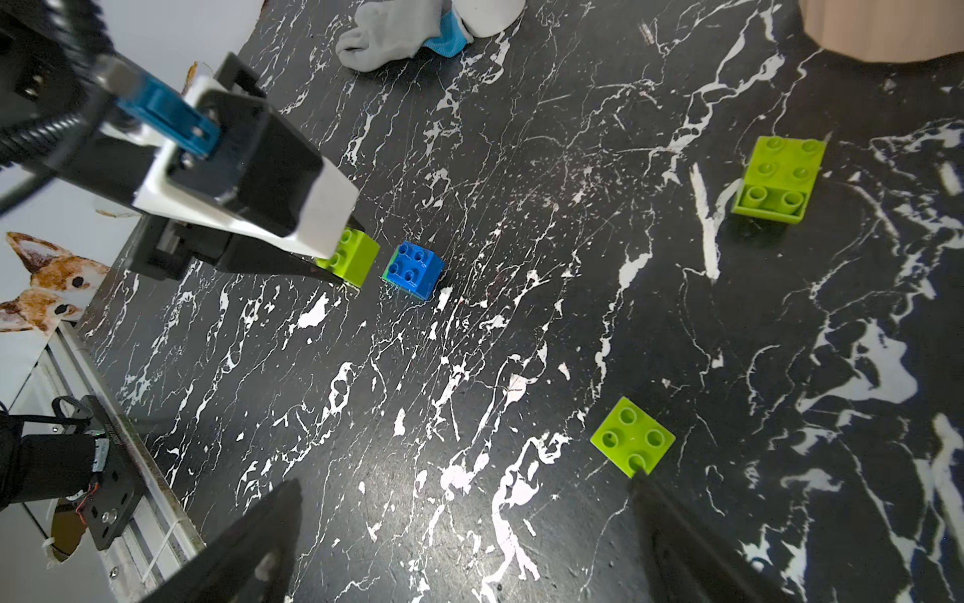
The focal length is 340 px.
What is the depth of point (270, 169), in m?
0.100
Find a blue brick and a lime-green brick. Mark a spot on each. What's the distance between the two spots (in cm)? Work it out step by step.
Blue brick: at (413, 271), depth ≈ 27.5 cm
Lime-green brick: at (785, 162), depth ≈ 19.7 cm
Offset in the image plane ≈ 23.6 cm
Depth offset = 27.5 − 19.7 = 7.8 cm
Distance = √(offset in the image plane² + depth offset²) = √(23.6² + 7.8²) = 24.9 cm
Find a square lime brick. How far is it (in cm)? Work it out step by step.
Pixel: (630, 438)
Edge pixels: (614, 463), (650, 416)
Size in the image = √((650 − 614)² + (463 − 416)²) = 59 px
True size ≈ 3.1 cm
Depth = focal length × true size ÷ size in the image = 340 × 3.1 ÷ 59 = 17.9 cm
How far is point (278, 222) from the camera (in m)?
0.106
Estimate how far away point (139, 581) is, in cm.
33.3
